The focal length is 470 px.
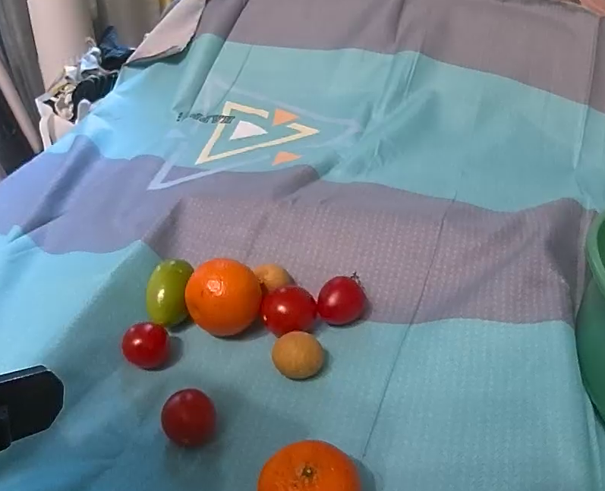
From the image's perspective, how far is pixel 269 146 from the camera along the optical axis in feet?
1.645

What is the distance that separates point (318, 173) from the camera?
1.385ft

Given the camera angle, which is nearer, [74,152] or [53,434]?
[53,434]

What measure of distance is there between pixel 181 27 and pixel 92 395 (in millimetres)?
586

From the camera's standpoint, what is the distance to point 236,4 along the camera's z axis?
0.619 meters

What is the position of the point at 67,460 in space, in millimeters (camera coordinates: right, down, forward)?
(-118, 97, 190)

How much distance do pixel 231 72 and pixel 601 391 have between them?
56.6cm

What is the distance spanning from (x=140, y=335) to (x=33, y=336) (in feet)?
0.270

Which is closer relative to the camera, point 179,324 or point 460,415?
point 460,415

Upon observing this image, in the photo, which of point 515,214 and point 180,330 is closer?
point 180,330

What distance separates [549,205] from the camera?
33.2cm

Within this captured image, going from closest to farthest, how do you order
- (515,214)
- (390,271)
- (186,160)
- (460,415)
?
(460,415), (390,271), (515,214), (186,160)

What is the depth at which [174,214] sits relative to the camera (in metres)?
0.347

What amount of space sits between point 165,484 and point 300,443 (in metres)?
0.070

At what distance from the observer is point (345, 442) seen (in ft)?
0.664

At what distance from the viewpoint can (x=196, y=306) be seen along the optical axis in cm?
25.9

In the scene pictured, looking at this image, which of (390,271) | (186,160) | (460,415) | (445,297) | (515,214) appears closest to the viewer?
(460,415)

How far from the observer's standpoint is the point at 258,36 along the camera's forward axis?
0.604 metres

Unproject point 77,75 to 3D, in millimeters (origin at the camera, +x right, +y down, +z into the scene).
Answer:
(-372, -309, 694)

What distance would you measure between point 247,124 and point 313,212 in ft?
0.832

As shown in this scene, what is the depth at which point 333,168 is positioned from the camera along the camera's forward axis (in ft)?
1.454

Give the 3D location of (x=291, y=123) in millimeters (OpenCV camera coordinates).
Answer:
(-14, -145, 537)

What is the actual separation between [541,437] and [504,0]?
55.2 cm
